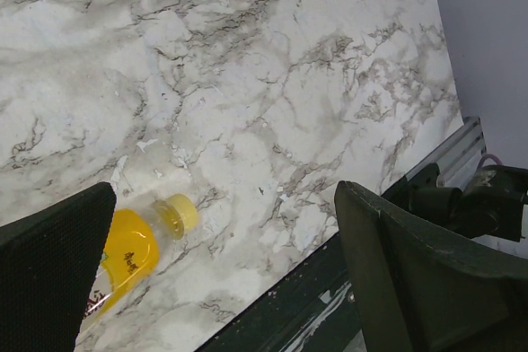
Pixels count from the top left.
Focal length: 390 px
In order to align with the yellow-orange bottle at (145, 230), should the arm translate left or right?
Left.
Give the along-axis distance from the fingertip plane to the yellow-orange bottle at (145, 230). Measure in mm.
36mm.
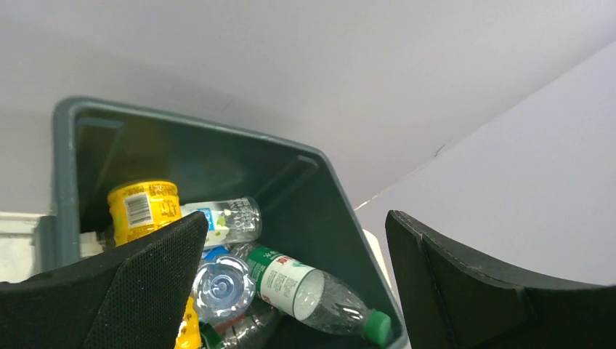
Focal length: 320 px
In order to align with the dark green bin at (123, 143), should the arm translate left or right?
Left.
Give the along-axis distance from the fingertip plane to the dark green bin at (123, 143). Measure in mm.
127mm.
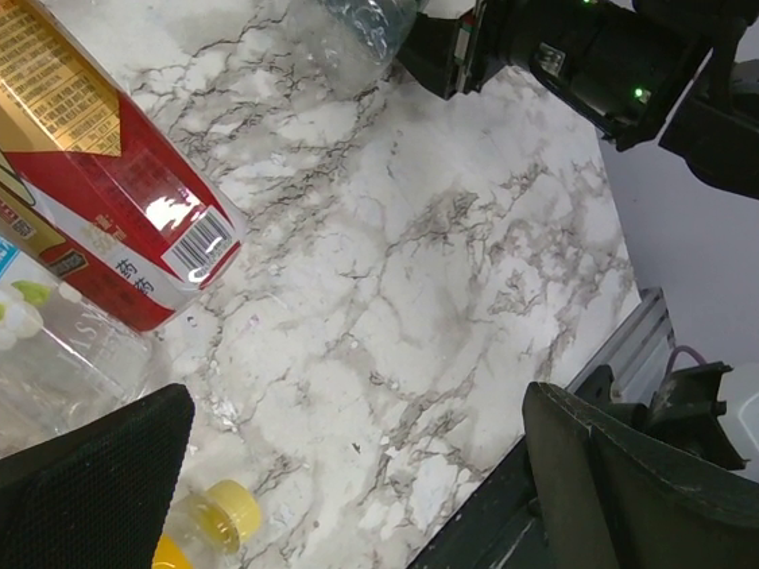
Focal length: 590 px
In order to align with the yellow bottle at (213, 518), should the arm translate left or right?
Left.
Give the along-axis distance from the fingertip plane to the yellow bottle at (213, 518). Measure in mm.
20mm.
